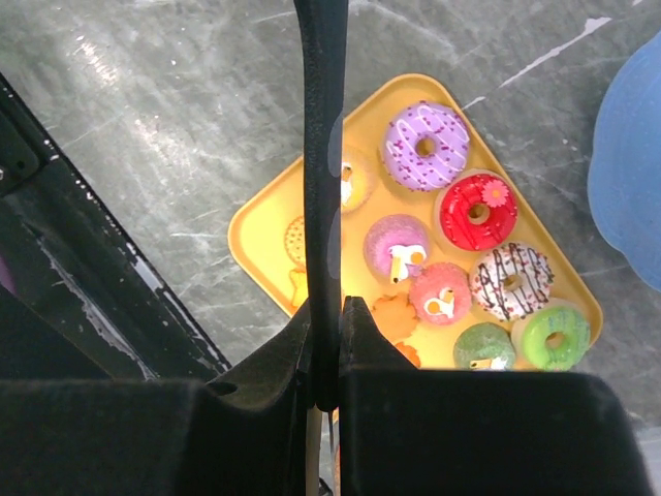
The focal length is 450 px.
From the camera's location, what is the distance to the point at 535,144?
36.9 centimetres

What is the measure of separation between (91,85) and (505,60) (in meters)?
0.33

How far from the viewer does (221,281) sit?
40.7cm

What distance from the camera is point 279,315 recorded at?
416 mm

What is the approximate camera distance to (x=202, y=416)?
39 mm

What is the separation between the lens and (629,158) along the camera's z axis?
1.202 ft

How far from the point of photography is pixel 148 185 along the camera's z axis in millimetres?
383

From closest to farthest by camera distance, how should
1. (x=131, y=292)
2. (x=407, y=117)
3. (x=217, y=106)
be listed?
(x=407, y=117) → (x=217, y=106) → (x=131, y=292)

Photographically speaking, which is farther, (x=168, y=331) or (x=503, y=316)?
(x=168, y=331)

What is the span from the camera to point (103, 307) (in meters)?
0.41

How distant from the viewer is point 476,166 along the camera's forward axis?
1.217ft

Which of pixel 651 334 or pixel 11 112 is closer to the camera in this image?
pixel 11 112

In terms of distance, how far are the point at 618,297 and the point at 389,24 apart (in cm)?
32.4

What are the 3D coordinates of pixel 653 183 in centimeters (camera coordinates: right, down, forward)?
(28.2, -5.6, 37.3)

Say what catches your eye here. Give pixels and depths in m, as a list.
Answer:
- flat yellow rectangular tray (255, 222): 0.388 m

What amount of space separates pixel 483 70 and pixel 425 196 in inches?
4.38

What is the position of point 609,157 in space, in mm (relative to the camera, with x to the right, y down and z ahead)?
(235, -76, 362)

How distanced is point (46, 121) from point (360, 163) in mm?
254
